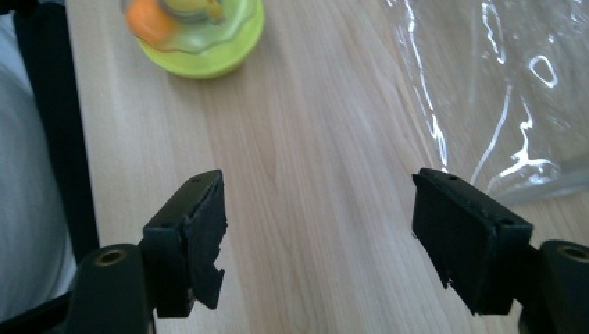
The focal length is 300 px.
1. In the actual world, the toy near (193, 32) is how far from the point at (429, 68)? Measure in m.
0.195
2. How far is the toy near (193, 32) from me, looking through this camera? Measure in m.
0.184
3. whats closer to the camera the point at (384, 234) or the point at (429, 68)
point at (384, 234)
4. The point at (460, 226) and the point at (65, 145): which one is nearer to the camera?
point at (460, 226)
